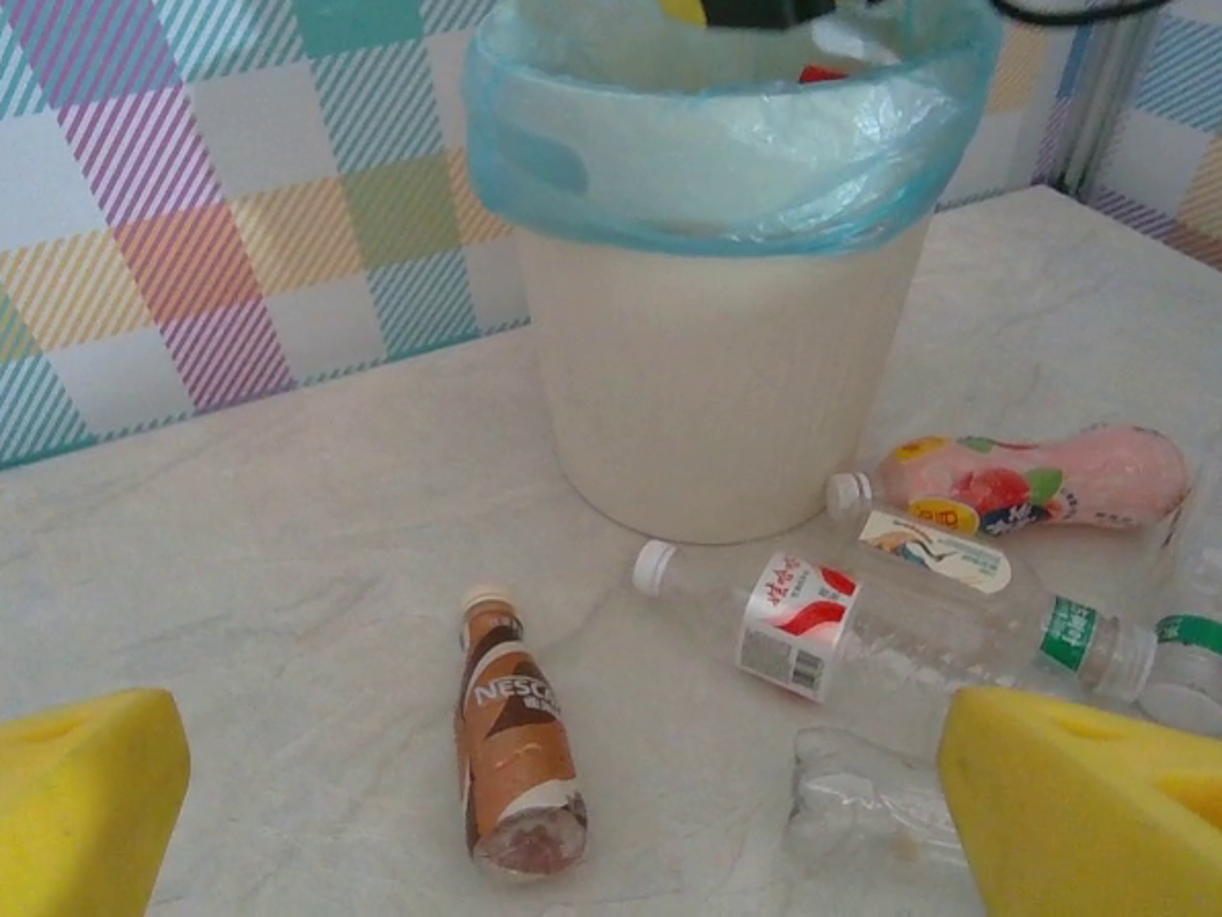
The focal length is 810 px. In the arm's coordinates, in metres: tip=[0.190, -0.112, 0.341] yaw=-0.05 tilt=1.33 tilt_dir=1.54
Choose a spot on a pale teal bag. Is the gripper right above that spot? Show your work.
Pale teal bag: at (525, 156)
Spot straight below the gripper: below the picture
Offset right in the picture ≈ -0.018 m
Offset up in the picture ≈ 0.320 m
Picture right, in the arm's axes = (cos(yaw), sin(yaw)) = (cos(-0.05), sin(-0.05)) = (0.999, -0.050)
Picture up, in the arm's axes = (-sin(yaw), cos(yaw)) = (0.050, 0.999)
Move = offset right · picture right + offset up · picture up = -0.018 · (0.999, -0.050) + 0.320 · (0.050, 0.999) = (-0.002, 0.321) m
Target = tip + move = (0.190, -0.112) + (-0.002, 0.321) = (0.188, 0.209) m
Distance to move = √((-0.002)² + 0.321²) = 0.321 m
Lined up (within 0.02 m)? 0.321 ≥ 0.02, so no
